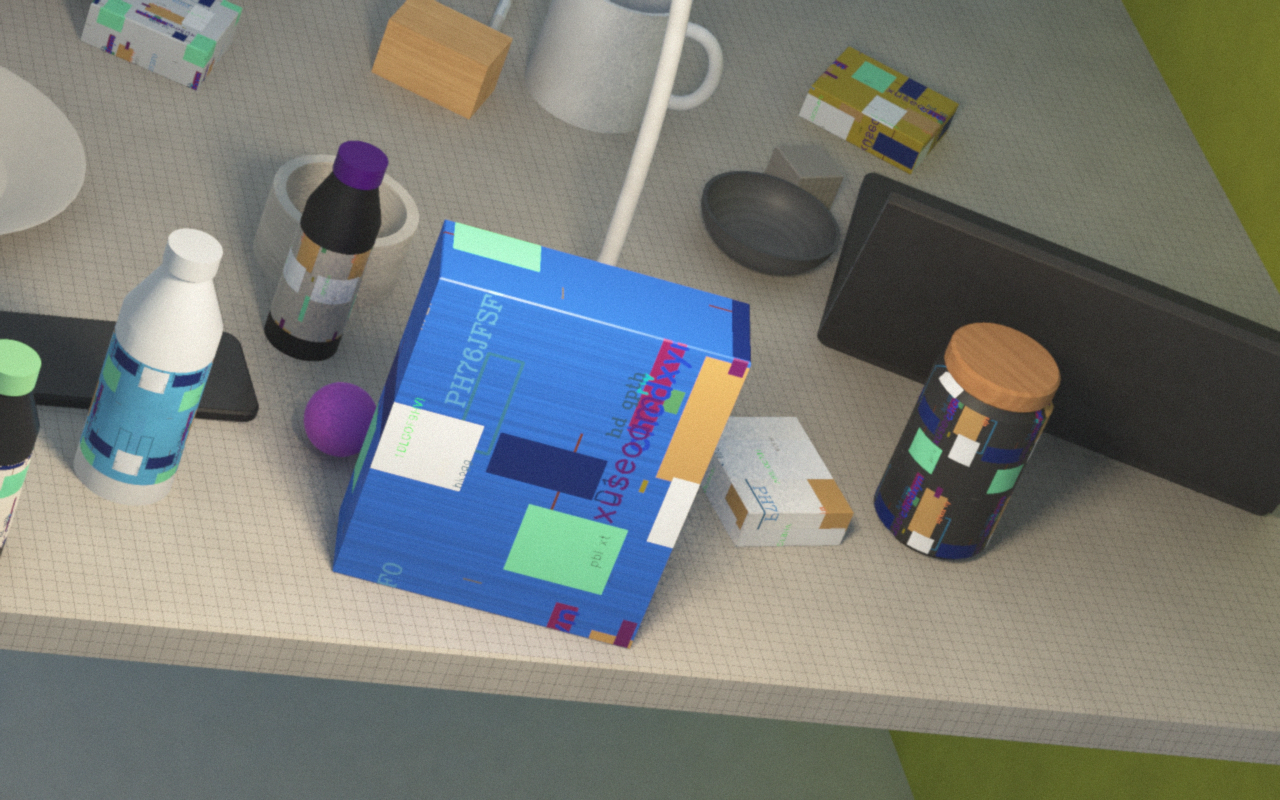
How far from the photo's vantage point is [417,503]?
87.80 inches

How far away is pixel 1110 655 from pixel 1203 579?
0.123 metres

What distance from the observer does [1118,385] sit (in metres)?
2.518

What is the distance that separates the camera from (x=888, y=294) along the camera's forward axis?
2514 millimetres

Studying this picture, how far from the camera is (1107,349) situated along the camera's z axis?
248.4 cm

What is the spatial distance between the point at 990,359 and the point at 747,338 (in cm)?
25.4

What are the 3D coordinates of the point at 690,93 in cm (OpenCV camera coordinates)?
(3.5, -21.0, 278.8)

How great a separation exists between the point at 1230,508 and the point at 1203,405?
0.119 m

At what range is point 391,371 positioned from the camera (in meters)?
2.238

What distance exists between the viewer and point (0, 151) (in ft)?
8.086

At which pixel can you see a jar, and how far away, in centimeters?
(967, 441), 239.6 centimeters

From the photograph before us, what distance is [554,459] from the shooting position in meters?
2.211

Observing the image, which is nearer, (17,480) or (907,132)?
(17,480)

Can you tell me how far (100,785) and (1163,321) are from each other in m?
0.958

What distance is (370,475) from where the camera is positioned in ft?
7.281

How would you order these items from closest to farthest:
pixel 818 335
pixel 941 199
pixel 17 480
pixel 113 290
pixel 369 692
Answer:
pixel 17 480 → pixel 113 290 → pixel 818 335 → pixel 941 199 → pixel 369 692

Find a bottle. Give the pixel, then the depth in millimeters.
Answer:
[328, 256], 2361 millimeters

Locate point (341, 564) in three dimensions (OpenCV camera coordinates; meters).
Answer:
(-0.165, 0.091, 2.256)

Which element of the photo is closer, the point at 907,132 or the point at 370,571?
the point at 370,571
